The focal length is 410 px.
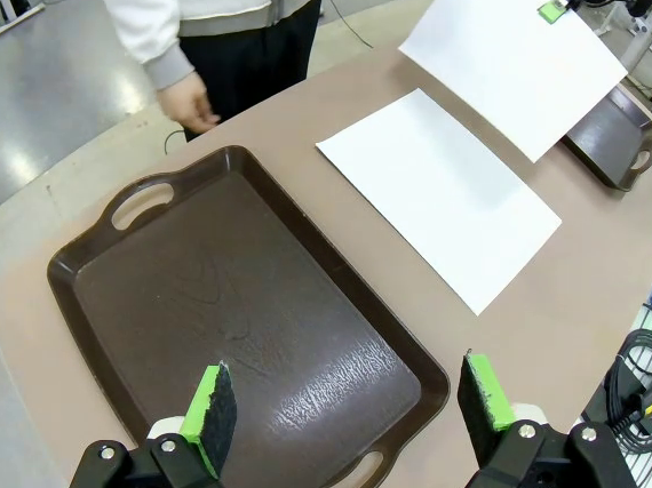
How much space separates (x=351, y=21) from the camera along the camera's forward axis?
83.26 inches

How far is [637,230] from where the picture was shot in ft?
1.769

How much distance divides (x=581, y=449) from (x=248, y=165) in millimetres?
459

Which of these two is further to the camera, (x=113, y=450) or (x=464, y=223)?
(x=464, y=223)

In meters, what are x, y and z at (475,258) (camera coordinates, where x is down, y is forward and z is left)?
(0.018, 0.485, -0.183)

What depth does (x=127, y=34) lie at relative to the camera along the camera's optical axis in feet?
1.600

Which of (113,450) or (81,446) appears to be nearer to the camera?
(113,450)

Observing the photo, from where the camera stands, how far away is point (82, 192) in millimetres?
1504

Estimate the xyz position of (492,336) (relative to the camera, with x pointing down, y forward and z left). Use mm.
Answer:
(107, 443, -192)

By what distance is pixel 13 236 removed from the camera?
4.523ft

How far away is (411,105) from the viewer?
587mm

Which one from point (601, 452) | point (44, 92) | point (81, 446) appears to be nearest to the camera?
point (601, 452)

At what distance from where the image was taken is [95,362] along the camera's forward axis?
0.370m

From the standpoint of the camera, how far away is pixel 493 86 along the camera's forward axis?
1.551ft

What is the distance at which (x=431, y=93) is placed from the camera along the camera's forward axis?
1.988 ft

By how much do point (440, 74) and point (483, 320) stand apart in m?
0.325

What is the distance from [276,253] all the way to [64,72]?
2150 millimetres

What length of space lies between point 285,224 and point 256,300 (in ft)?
0.312

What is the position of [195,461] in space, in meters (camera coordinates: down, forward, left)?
(0.051, 0.085, 0.031)

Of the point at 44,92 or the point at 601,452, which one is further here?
the point at 44,92

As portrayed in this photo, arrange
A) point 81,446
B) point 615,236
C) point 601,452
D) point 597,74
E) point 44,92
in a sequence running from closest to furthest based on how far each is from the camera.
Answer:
point 601,452 < point 81,446 < point 597,74 < point 615,236 < point 44,92

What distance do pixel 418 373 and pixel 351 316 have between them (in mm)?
93
